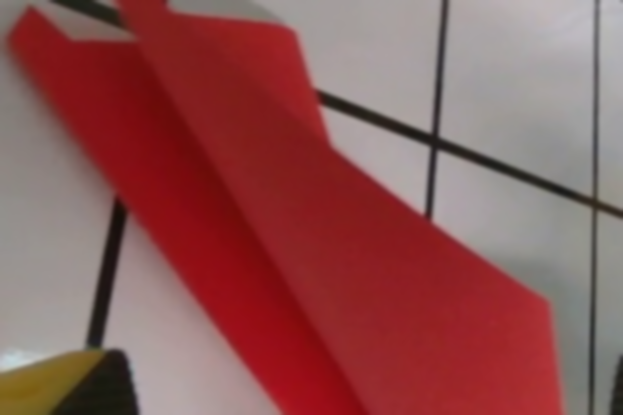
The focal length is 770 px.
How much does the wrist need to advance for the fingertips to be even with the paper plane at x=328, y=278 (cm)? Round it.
~5 centimeters
